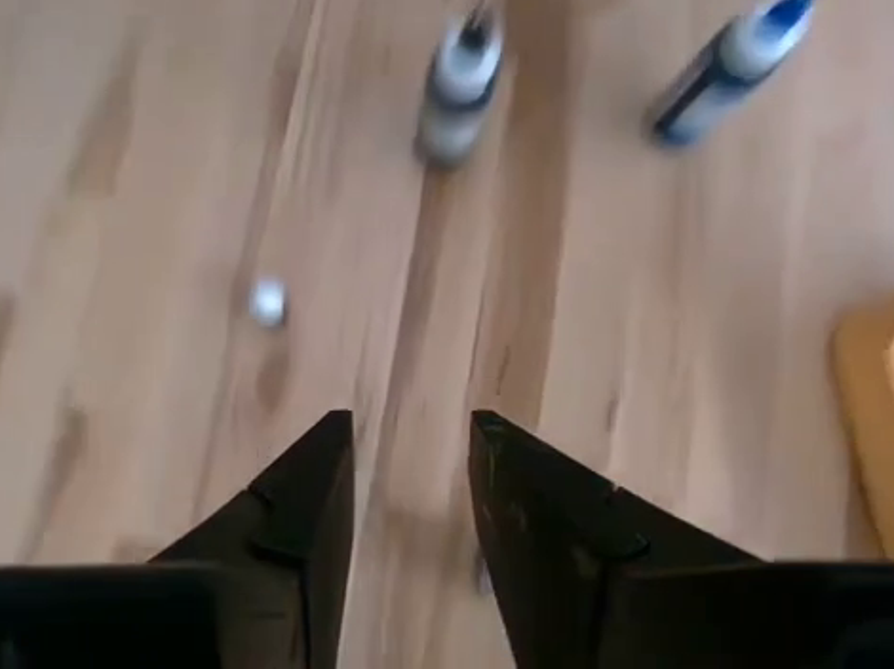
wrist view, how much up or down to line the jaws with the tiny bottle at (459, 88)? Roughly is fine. up by 6 cm
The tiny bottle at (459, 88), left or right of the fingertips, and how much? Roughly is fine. right by 4 cm
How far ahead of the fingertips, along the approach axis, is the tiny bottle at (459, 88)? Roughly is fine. 21 cm
